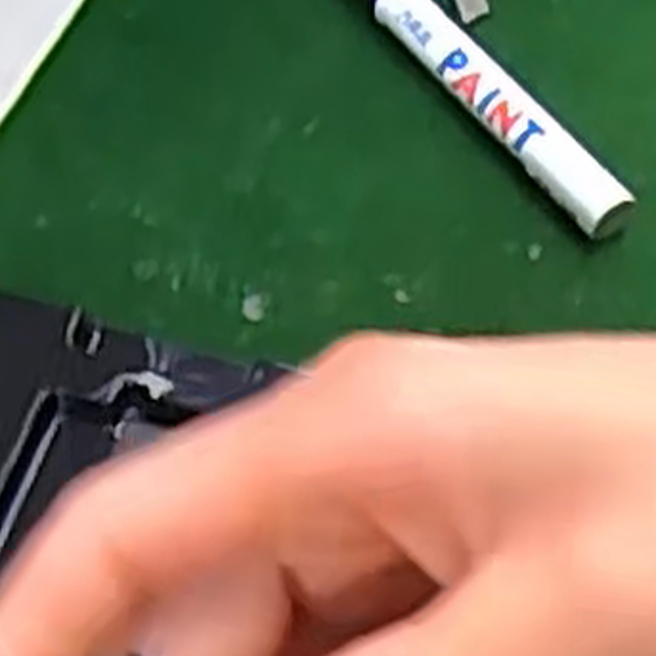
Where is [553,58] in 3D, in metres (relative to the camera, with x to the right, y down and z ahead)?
(0.066, -0.079, 0.446)

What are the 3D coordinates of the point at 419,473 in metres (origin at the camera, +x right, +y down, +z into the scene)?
(0.013, 0.020, 0.209)

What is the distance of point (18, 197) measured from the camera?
1.344ft

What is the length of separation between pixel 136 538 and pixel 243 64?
0.254 metres

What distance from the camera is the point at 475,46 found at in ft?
1.382

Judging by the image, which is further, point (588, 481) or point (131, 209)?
point (131, 209)

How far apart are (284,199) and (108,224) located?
0.048 meters

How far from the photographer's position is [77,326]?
0.359 m

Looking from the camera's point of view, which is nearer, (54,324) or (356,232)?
(54,324)

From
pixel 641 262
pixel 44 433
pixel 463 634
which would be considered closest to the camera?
pixel 463 634

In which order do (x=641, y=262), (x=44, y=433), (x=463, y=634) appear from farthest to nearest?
(x=641, y=262), (x=44, y=433), (x=463, y=634)

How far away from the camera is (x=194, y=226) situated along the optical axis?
0.408 m

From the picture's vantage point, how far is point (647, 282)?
40.3 centimetres

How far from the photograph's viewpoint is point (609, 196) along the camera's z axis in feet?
1.297

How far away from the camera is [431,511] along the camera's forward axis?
211 mm

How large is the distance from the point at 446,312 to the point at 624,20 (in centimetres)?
12.4

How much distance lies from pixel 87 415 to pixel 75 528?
0.433 ft

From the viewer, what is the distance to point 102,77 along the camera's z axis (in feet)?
1.448

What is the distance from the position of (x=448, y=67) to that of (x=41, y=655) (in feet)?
0.832

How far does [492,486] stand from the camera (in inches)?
8.17

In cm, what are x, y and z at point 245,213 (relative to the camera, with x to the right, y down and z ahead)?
(-2.2, -3.1, 41.1)

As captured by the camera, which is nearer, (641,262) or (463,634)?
(463,634)
